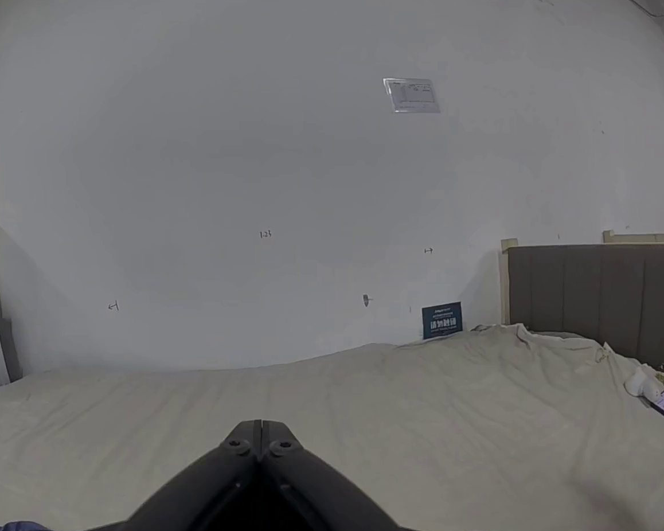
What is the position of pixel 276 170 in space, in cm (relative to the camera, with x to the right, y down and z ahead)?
(-19.2, -34.7, 114.0)

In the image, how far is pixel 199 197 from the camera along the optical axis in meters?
1.098

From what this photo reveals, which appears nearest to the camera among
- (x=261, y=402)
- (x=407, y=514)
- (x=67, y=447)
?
(x=407, y=514)

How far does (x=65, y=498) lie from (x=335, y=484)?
1.907 ft

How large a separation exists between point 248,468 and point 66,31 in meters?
1.980

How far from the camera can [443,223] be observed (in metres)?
1.238

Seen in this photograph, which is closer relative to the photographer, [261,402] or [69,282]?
[261,402]

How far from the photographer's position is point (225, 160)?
1.110 m

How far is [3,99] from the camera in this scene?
2.982 feet

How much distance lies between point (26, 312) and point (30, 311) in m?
0.029

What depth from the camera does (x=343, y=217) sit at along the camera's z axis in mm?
1179

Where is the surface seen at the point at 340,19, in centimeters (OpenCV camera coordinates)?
(9.4, -106.9, 117.1)

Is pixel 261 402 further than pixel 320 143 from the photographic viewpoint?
No

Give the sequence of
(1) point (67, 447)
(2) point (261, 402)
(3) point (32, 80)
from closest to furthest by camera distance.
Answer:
(1) point (67, 447) → (2) point (261, 402) → (3) point (32, 80)

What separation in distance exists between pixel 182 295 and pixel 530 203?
1510 millimetres

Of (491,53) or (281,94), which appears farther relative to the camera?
(491,53)

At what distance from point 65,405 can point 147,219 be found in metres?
0.725

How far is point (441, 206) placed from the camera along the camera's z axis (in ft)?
4.057

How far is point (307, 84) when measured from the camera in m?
1.153

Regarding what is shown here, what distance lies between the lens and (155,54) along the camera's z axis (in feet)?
3.444

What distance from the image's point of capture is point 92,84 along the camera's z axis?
1005 millimetres

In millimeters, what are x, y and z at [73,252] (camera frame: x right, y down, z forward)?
(-1023, -66, 1017)

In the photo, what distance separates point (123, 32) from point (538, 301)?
1992mm
